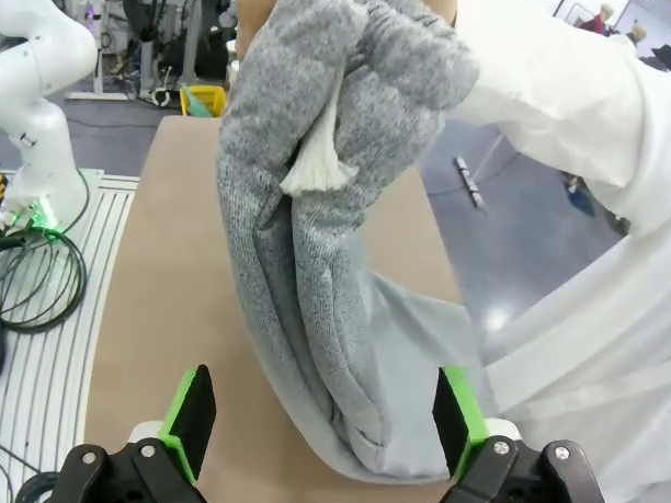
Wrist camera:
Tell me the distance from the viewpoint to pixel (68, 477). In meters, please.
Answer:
about 0.070 meters
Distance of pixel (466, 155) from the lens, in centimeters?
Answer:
about 279.3 centimeters
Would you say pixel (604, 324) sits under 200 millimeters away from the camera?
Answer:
no
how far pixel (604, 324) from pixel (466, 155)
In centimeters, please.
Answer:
about 257.6 centimeters
